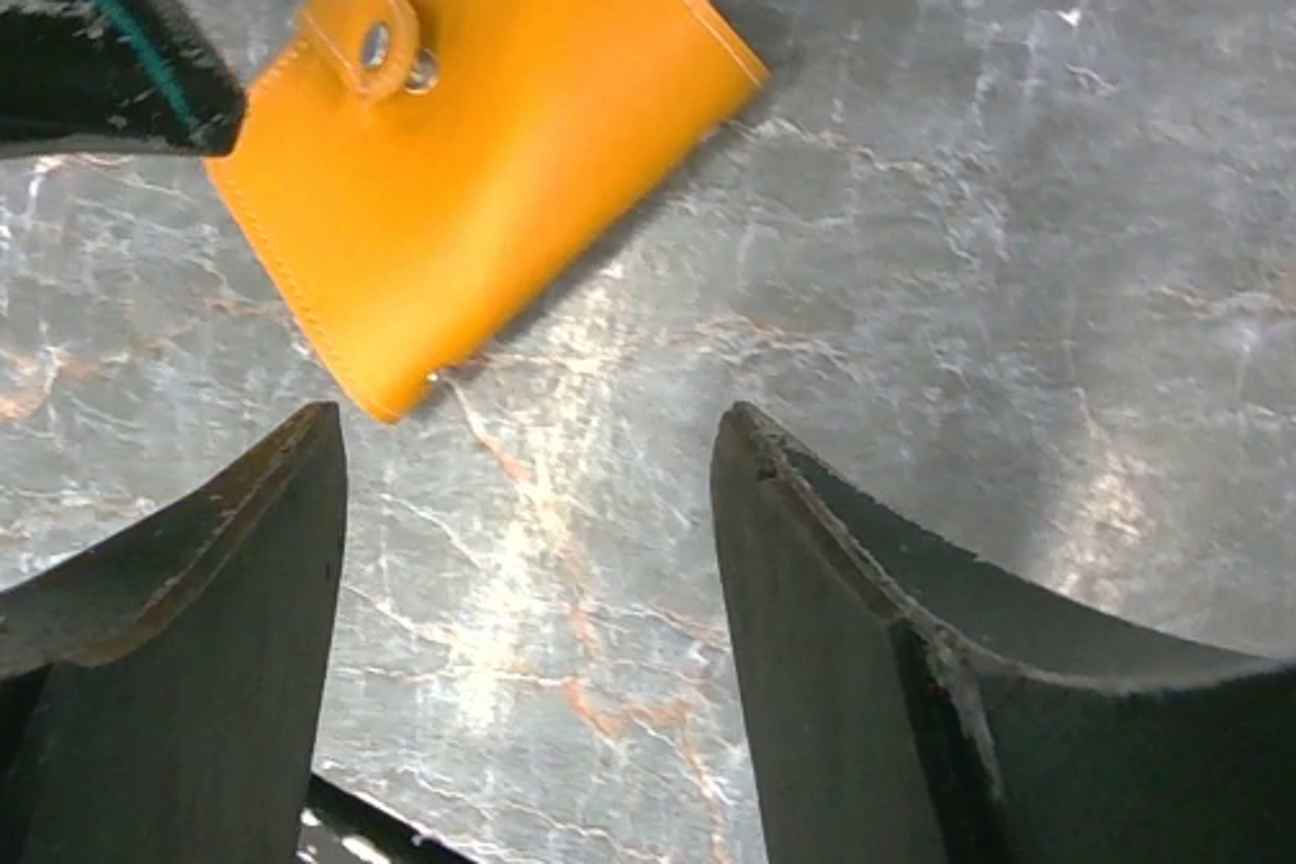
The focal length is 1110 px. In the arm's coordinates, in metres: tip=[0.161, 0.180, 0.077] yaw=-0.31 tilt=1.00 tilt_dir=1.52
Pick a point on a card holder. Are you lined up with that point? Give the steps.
Card holder: pixel (510, 70)
Where the gripper would land if it went straight down: (671, 407)
Error right in the picture ≈ -0.026 m
Error up in the picture ≈ 0.065 m
Picture right, in the arm's axes = (cos(yaw), sin(yaw)) = (cos(-0.31), sin(-0.31)) = (0.952, -0.305)
Picture up, in the arm's axes = (-sin(yaw), cos(yaw)) = (0.305, 0.952)
Move = error right · picture right + error up · picture up = -0.026 · (0.952, -0.305) + 0.065 · (0.305, 0.952) = (-0.005, 0.070) m
Target = tip + move = (0.161, 0.180) + (-0.005, 0.070) = (0.156, 0.250) m
Distance to move = √((-0.005)² + 0.070²) = 0.070 m
Lined up (within 0.02 m)? 0.070 ≥ 0.02, so no
